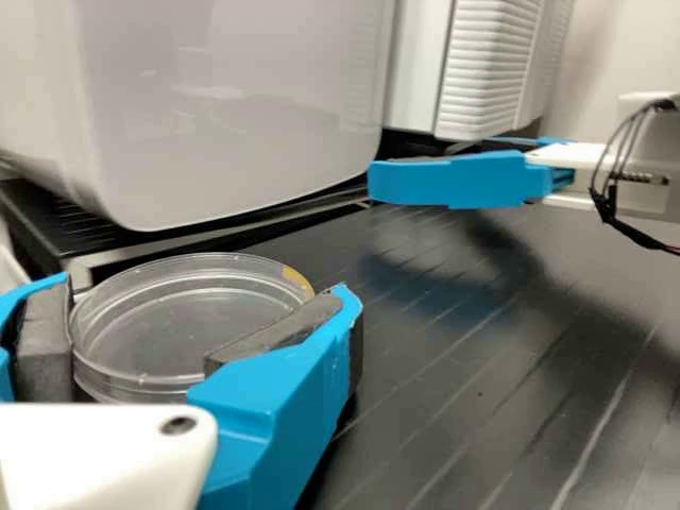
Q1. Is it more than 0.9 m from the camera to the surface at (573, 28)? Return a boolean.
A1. false

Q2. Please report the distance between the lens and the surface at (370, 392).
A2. 0.174 m

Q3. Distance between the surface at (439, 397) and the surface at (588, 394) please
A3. 0.057 m

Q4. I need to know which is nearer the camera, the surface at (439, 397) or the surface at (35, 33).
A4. the surface at (439, 397)

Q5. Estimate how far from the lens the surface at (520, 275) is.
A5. 0.273 m

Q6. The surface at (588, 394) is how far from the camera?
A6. 0.180 m

